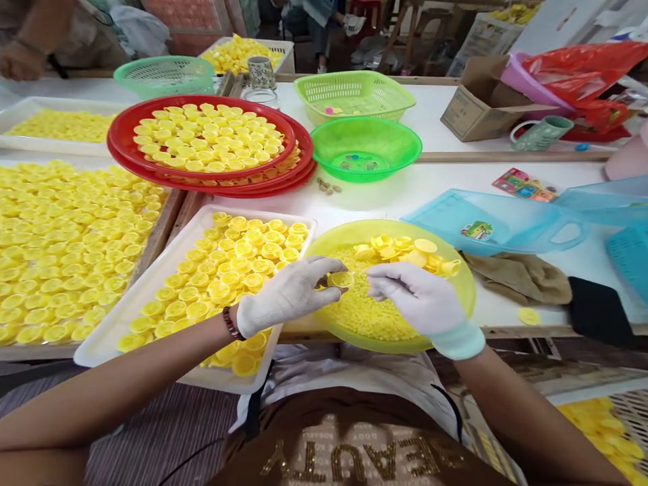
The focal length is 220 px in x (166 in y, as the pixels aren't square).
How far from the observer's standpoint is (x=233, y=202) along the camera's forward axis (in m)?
0.55

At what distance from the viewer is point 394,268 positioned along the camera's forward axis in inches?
9.88

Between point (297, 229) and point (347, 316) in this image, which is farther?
point (297, 229)

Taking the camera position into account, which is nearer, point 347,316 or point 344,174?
point 347,316

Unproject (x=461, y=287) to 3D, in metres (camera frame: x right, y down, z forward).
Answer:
(0.221, 0.094, 0.359)

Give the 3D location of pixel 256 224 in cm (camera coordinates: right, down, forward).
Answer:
(-13.9, -5.2, 45.3)

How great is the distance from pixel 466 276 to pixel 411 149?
420 mm

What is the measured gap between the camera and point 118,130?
1.333ft

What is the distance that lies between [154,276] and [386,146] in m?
0.69

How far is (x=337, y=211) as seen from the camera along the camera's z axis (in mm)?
556

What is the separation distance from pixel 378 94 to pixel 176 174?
32.04 inches

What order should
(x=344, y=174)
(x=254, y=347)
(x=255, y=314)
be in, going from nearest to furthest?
(x=255, y=314), (x=254, y=347), (x=344, y=174)

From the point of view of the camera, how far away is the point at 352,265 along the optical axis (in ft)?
1.39

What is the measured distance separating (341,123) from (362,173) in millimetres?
239

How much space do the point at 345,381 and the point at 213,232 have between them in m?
0.43

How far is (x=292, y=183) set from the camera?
21.05 inches

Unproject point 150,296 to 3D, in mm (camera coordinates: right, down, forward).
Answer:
(-291, 118, 377)

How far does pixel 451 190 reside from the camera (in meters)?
0.59

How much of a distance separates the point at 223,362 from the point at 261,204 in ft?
1.39

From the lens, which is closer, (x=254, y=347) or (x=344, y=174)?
(x=254, y=347)

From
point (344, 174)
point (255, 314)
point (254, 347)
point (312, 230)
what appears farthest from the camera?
point (344, 174)

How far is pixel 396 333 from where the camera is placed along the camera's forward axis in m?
0.34

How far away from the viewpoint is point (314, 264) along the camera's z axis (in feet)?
0.91
